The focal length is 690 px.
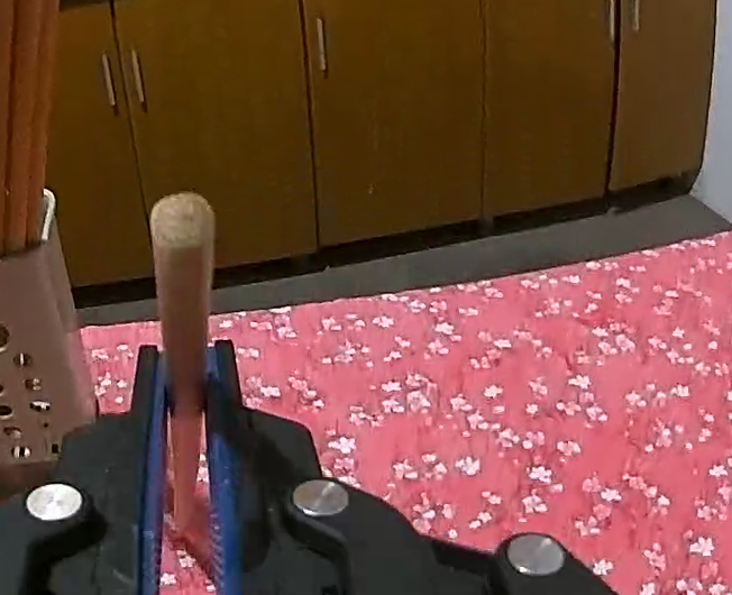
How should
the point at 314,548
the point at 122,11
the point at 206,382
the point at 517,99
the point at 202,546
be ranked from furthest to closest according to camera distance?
the point at 517,99 > the point at 122,11 > the point at 202,546 > the point at 206,382 > the point at 314,548

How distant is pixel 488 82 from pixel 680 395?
4.137 ft

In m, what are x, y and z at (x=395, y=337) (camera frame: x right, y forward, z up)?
(0.019, 0.435, -0.025)

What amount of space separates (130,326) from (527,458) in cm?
26.2

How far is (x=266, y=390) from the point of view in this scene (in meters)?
0.392

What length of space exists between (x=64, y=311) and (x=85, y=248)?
1281mm

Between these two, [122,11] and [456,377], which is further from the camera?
[122,11]

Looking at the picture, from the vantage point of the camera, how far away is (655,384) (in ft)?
1.287

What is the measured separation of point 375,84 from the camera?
1.444 metres

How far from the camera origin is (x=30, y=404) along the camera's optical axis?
11.13 inches

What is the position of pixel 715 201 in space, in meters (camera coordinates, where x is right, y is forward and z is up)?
(1.047, 1.848, 0.232)

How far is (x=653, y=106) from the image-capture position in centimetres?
169.5

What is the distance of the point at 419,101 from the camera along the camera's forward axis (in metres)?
1.497

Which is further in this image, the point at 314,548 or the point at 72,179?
the point at 72,179

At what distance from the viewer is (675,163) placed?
182.2 centimetres

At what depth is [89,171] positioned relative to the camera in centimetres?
135.3

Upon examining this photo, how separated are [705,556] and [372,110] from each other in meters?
1.307

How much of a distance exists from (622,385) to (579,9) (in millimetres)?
1355

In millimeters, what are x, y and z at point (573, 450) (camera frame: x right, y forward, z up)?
(112, 352, -82)

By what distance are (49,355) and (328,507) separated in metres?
0.226

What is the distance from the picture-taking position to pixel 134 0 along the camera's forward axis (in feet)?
3.918

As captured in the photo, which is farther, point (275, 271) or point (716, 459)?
point (275, 271)

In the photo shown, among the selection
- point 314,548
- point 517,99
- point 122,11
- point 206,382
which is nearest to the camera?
point 314,548
